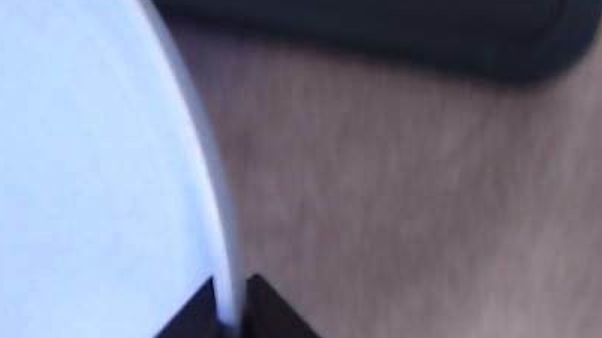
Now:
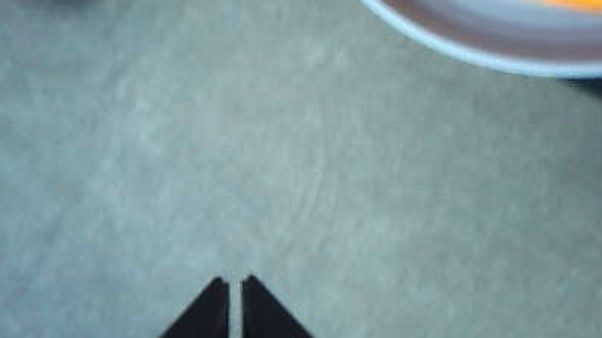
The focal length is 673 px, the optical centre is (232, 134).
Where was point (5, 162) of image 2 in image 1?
out of view
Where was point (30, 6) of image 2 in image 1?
out of view
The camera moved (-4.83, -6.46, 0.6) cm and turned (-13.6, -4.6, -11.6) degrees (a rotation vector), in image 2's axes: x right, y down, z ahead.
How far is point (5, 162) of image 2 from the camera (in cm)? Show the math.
In image 1: out of view, so can't triangulate
Depth by eye: about 33.4 cm
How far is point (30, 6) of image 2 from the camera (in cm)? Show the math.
In image 1: out of view, so can't triangulate
Depth by eye: about 33.3 cm
